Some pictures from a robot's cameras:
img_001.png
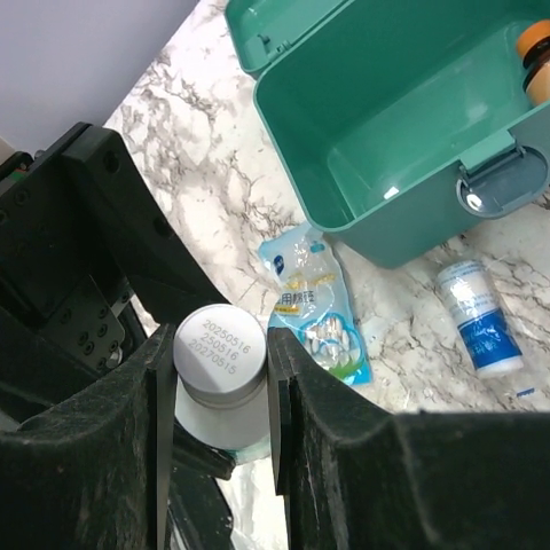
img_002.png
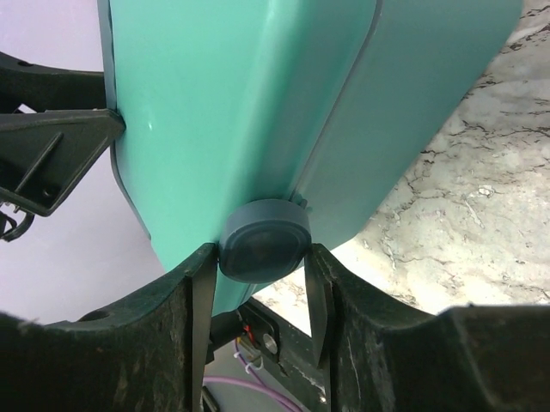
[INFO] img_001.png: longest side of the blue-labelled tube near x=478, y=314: 0.081 meters
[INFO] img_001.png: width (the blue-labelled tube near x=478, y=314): 0.033 meters
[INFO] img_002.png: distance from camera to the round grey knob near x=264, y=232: 0.132 meters
